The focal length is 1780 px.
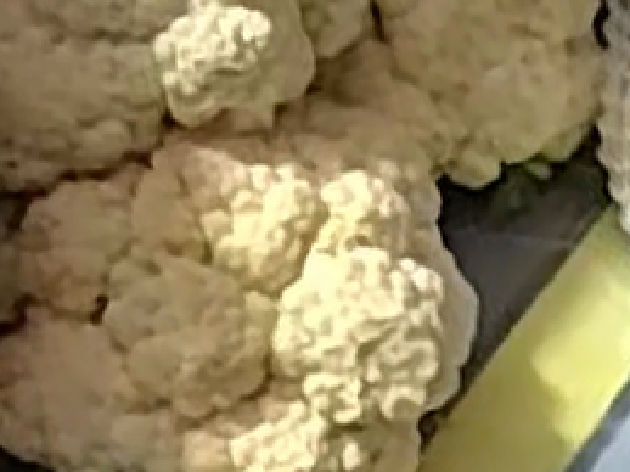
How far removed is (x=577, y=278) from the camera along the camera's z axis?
736 millimetres

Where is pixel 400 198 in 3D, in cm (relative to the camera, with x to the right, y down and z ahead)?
(2.9, -1.3, 61.3)

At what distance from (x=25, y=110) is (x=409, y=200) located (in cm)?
14.2

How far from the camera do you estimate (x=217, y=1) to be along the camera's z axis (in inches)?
22.88

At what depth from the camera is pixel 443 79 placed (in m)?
0.687

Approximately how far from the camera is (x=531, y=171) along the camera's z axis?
29.07 inches

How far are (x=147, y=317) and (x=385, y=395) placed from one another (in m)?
0.082

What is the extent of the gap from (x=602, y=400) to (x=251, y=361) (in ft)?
0.566

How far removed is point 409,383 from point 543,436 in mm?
105

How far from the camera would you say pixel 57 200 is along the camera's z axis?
59.1 centimetres

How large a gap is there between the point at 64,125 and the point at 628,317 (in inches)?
10.00

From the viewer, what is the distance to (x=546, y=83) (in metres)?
0.706

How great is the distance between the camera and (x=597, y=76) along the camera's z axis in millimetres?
738

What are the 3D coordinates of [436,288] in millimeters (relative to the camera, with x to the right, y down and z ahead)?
(41, 18, 603)

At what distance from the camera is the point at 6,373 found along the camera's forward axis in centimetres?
59.8

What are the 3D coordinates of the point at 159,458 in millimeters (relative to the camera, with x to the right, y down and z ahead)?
(-51, 73, 585)

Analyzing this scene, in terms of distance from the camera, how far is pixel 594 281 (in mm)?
733
